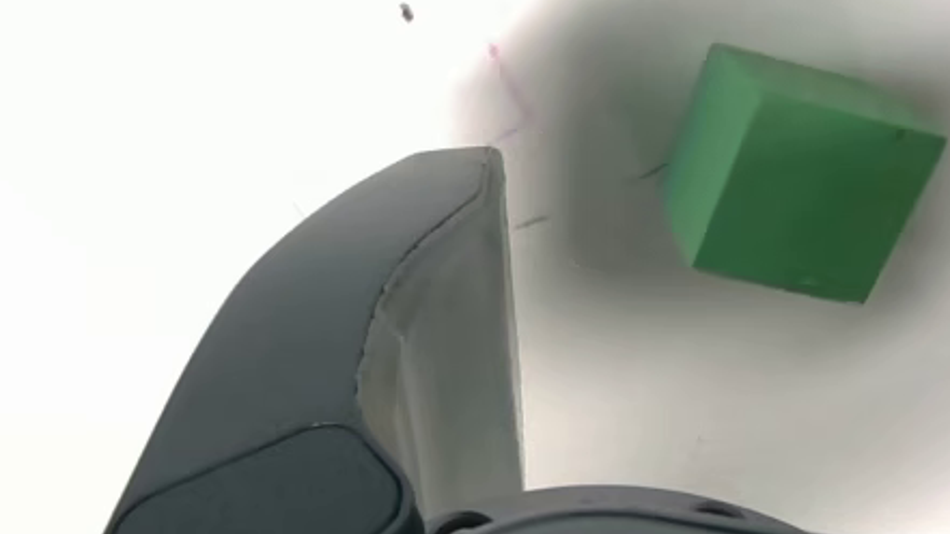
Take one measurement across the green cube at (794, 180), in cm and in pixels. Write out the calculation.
True size ≈ 5.1 cm
Endpoints: (679, 135), (903, 224)
Apparent size = √((903 - 679)² + (224 - 135)²) = 241 px
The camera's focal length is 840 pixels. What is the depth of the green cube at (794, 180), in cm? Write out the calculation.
Depth = focal length · true size / apparent size = 840 · 5.1 / 241 = 17.8 cm
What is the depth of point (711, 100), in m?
0.183
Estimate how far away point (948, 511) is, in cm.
25.7
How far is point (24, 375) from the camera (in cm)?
23.4
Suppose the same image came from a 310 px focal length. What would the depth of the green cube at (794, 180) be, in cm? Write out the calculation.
Depth = focal length · true size / apparent size = 310 · 5.1 / 241 = 6.6 cm
